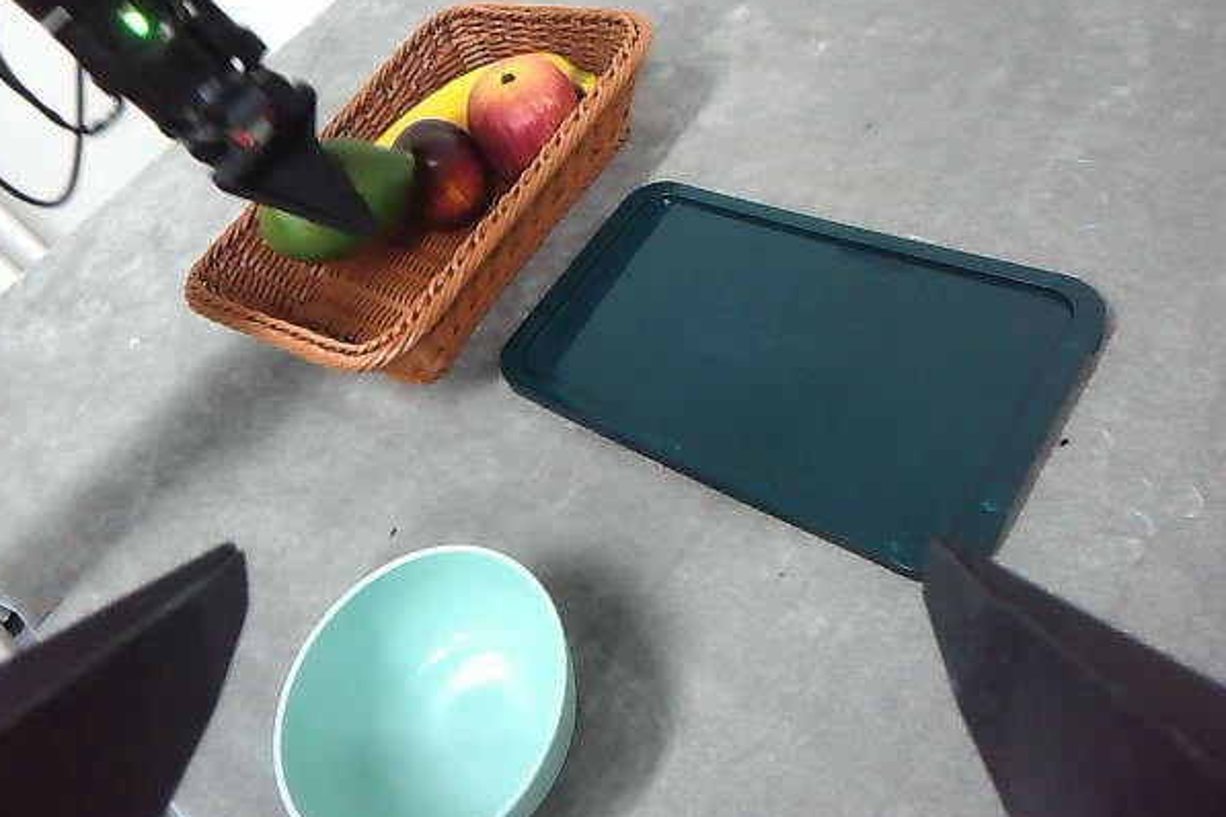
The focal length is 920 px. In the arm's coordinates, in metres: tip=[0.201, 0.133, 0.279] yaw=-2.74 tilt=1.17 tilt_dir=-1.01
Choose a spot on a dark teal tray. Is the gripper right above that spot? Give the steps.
Dark teal tray: pixel (803, 362)
Where the gripper would land: below the image
Error right in the image ~ 0.023 m
Error up in the image ~ 0.242 m
Image right, in the arm's axes = (cos(yaw), sin(yaw)) = (cos(-2.74), sin(-2.74)) = (-0.920, -0.391)
Image up, in the arm's axes = (-sin(yaw), cos(yaw)) = (0.391, -0.920)
Move = error right * image right + error up * image up = 0.023 * (-0.920, -0.391) + 0.242 * (0.391, -0.920) = (0.073, -0.232) m
New position = tip + move = (0.201, 0.133) + (0.073, -0.232) = (0.274, -0.099) m
Length of the move = sqrt(0.073**2 + (-0.232)**2) = 0.243 m
Lined up (within 0.02 m)? 0.243 >= 0.02, so no
